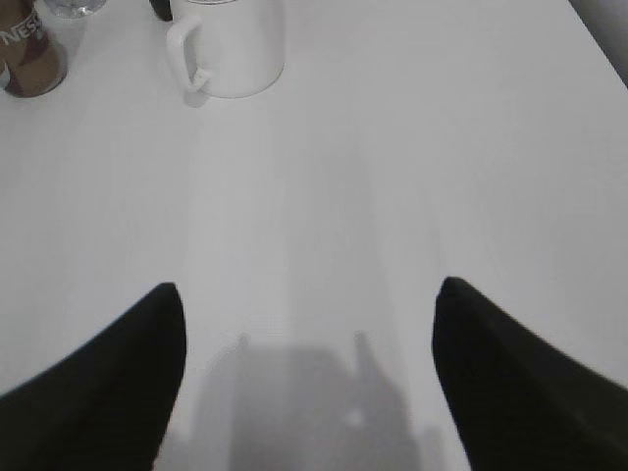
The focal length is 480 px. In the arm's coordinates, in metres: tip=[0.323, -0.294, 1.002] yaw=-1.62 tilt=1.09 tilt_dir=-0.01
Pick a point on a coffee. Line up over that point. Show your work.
Coffee: at (33, 66)
Where the gripper would land: (328, 458)
Gap right in the image: about -0.222 m
Gap up in the image: about 0.278 m
Image right, in the arm's axes = (cos(yaw), sin(yaw)) = (cos(-1.62), sin(-1.62)) = (-0.049, -0.999)
Image up, in the arm's axes = (-sin(yaw), cos(yaw)) = (0.999, -0.049)
Move = gap right * image right + gap up * image up = -0.222 * (-0.049, -0.999) + 0.278 * (0.999, -0.049) = (0.289, 0.208) m
New position = tip + move = (0.323, -0.294) + (0.289, 0.208) = (0.612, -0.086) m
Distance to move = sqrt(0.289^2 + 0.208^2) = 0.356 m
Lined up before the move (within 0.02 m)? 0.356 >= 0.02, so no
